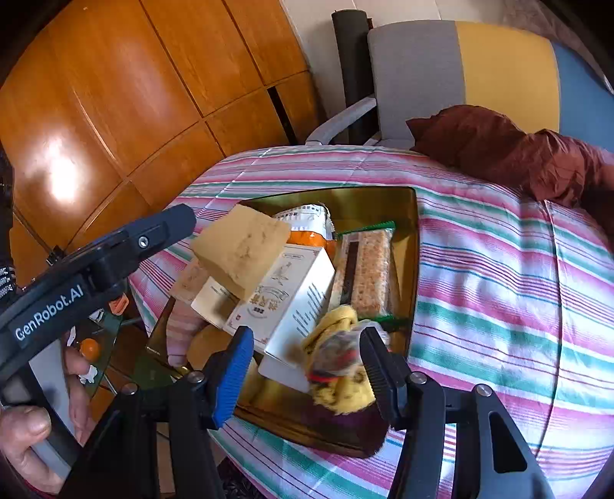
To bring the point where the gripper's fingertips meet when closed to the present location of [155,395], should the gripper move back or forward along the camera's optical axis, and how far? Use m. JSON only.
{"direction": "back", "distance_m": 0.061}

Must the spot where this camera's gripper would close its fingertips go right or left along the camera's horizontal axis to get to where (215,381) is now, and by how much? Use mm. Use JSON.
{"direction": "left", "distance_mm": 35}

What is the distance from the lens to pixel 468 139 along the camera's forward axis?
262 millimetres

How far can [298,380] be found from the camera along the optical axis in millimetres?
186

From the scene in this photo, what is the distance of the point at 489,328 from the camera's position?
0.166 metres

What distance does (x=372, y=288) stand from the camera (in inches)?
7.35

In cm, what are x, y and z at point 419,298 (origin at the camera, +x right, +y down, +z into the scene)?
(11.2, 3.5, 20.9)

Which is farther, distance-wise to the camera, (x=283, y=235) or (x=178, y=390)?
(x=283, y=235)

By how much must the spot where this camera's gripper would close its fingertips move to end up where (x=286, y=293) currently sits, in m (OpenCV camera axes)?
(-0.015, -0.012, 0.056)

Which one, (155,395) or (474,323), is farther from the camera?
(474,323)

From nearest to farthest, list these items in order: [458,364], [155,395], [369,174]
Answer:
[155,395], [458,364], [369,174]

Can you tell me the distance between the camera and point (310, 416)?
0.172 metres

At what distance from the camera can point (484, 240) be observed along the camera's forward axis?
218 millimetres

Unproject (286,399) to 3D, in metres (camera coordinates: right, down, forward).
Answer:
(-0.017, 0.124, 0.188)

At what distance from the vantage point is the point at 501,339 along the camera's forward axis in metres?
0.156

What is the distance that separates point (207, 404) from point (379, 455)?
0.520ft

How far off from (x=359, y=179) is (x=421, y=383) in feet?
1.088

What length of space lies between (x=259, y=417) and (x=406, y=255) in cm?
21.7

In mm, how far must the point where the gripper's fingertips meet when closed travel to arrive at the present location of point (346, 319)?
50

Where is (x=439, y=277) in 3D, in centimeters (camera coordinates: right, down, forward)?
(13.8, 1.6, 21.3)

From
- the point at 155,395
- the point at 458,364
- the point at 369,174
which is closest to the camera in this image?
the point at 155,395

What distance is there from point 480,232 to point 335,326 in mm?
214

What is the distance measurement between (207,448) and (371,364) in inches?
2.89

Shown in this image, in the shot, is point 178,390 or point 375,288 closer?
point 178,390

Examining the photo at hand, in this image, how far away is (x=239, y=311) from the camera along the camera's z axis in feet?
0.639

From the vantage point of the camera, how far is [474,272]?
20.1 cm

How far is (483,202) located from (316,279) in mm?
260
